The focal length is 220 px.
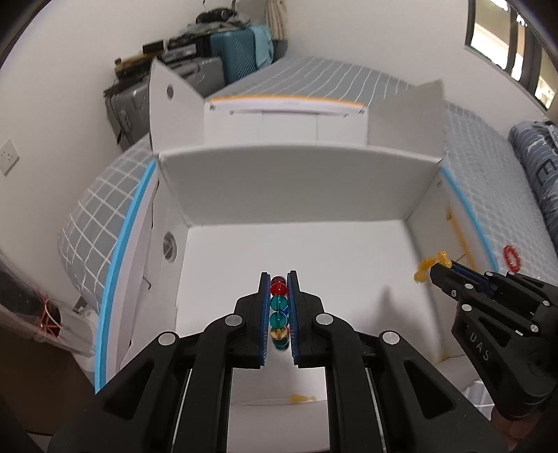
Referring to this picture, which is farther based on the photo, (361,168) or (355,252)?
(355,252)

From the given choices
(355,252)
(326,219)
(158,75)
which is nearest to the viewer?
(158,75)

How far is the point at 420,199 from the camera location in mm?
258

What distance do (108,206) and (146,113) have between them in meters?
0.395

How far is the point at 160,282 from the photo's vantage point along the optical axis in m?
0.189

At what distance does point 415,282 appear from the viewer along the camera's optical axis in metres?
0.241

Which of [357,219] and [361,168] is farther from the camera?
[357,219]

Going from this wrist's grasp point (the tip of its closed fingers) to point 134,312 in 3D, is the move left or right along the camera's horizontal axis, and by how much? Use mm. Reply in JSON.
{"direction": "left", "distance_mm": 113}

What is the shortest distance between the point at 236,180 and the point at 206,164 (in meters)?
0.037

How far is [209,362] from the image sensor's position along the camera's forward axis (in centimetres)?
5.1

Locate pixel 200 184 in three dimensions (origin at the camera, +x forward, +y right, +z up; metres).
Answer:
(0.222, -0.086, 0.049)

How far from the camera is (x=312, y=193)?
24.8 centimetres

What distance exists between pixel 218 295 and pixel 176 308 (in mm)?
54

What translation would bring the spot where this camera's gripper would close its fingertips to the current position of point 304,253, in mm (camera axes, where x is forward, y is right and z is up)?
(134, 34, 4)

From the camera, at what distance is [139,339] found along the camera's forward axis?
13.2cm

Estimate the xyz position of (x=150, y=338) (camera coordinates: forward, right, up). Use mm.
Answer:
(149, -115, -99)

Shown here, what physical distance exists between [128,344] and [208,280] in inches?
5.17

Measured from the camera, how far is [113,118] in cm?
53.3

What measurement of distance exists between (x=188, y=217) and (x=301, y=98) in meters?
0.322

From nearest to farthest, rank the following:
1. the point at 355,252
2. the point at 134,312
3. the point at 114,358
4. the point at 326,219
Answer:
the point at 114,358 → the point at 134,312 → the point at 355,252 → the point at 326,219

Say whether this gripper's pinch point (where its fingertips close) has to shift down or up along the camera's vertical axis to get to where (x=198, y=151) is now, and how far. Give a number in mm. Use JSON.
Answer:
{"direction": "up", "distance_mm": 110}

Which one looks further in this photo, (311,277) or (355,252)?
(355,252)

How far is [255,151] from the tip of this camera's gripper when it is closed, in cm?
13.0

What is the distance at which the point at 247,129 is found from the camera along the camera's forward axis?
15.39 inches

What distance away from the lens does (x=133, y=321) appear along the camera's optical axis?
0.128 metres

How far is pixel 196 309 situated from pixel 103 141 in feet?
2.696

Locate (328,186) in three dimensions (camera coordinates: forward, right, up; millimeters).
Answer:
(240, 58, 48)
